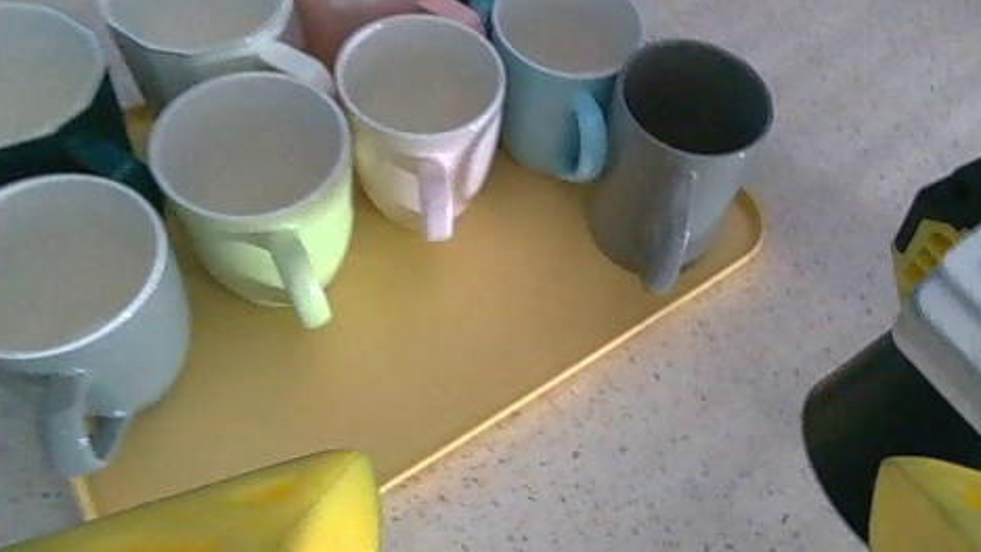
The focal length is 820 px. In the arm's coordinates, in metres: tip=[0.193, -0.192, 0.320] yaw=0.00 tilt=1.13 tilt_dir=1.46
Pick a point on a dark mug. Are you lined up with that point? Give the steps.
Dark mug: pixel (28, 93)
Spot straight below the gripper: below the image
Offset right in the image ~ -0.222 m
Offset up in the image ~ 0.217 m
Image right, in the arm's axes = (cos(yaw), sin(yaw)) = (cos(0.00), sin(0.00)) = (1.000, 0.000)
Image up, in the arm's axes = (-sin(yaw), cos(yaw)) = (0.000, 1.000)
Move = offset right * image right + offset up * image up = -0.222 * (1.000, 0.000) + 0.217 * (0.000, 1.000) = (-0.222, 0.217) m
Goal = tip + move = (0.193, -0.192) + (-0.222, 0.217) = (-0.029, 0.025) m
Distance to move = sqrt((-0.222)**2 + 0.217**2) = 0.310 m
Lined up (within 0.02 m)? 0.310 >= 0.02, so no
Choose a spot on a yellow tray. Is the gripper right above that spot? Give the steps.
Yellow tray: pixel (451, 334)
Spot straight below the gripper: below the image
Offset right in the image ~ -0.028 m
Offset up in the image ~ 0.171 m
Image right, in the arm's axes = (cos(yaw), sin(yaw)) = (cos(0.00), sin(0.00)) = (1.000, 0.000)
Image up, in the arm's axes = (-sin(yaw), cos(yaw)) = (0.000, 1.000)
Move = offset right * image right + offset up * image up = -0.028 * (1.000, 0.000) + 0.171 * (0.000, 1.000) = (-0.028, 0.171) m
Goal = tip + move = (0.193, -0.192) + (-0.028, 0.171) = (0.165, -0.021) m
Distance to move = sqrt((-0.028)**2 + 0.171**2) = 0.173 m
Lined up (within 0.02 m)? 0.173 >= 0.02, so no
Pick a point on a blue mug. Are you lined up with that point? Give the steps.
Blue mug: pixel (567, 30)
Spot straight below the gripper: below the image
Offset right in the image ~ 0.014 m
Offset up in the image ~ 0.323 m
Image right, in the arm's axes = (cos(yaw), sin(yaw)) = (cos(0.00), sin(0.00)) = (1.000, 0.000)
Image up, in the arm's axes = (-sin(yaw), cos(yaw)) = (0.000, 1.000)
Move = offset right * image right + offset up * image up = 0.014 * (1.000, 0.000) + 0.323 * (0.000, 1.000) = (0.014, 0.323) m
Goal = tip + move = (0.193, -0.192) + (0.014, 0.323) = (0.207, 0.131) m
Distance to move = sqrt(0.014**2 + 0.323**2) = 0.323 m
Lined up (within 0.02 m)? 0.323 >= 0.02, so no
